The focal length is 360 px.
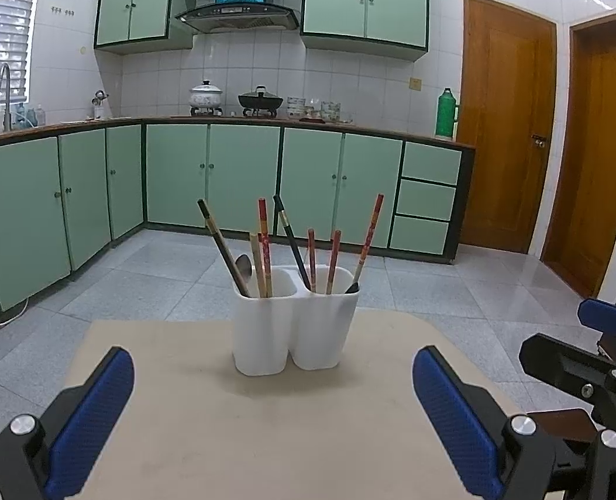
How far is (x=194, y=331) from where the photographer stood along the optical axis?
0.506 meters

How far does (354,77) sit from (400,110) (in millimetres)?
412

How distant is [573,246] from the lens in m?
2.332

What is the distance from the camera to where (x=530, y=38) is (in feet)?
6.941

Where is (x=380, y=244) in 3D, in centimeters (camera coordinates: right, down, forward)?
(46.4, -3.8, 226.7)

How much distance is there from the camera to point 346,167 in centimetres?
211.7

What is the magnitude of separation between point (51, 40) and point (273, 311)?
7.936 ft

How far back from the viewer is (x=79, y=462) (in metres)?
0.066

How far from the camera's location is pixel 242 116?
2.301m

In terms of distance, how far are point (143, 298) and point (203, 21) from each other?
187.8 centimetres

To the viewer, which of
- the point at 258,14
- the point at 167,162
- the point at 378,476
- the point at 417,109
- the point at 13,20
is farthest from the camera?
the point at 417,109

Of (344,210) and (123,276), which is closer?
(123,276)

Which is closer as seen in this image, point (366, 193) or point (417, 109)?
point (366, 193)

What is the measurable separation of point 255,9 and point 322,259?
1.636 meters

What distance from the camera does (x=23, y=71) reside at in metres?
1.412

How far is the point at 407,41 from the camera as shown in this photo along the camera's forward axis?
1881 mm

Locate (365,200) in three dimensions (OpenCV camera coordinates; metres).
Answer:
(0.357, -0.300, 2.175)

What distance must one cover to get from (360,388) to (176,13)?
260.8cm

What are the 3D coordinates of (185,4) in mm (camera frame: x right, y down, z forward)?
(-856, -1830, 2097)

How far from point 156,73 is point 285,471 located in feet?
9.782

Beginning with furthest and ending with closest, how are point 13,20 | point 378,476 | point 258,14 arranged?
point 258,14
point 13,20
point 378,476

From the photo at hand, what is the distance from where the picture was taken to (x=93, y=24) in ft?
6.254

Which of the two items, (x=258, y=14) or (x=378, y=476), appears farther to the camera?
(x=258, y=14)
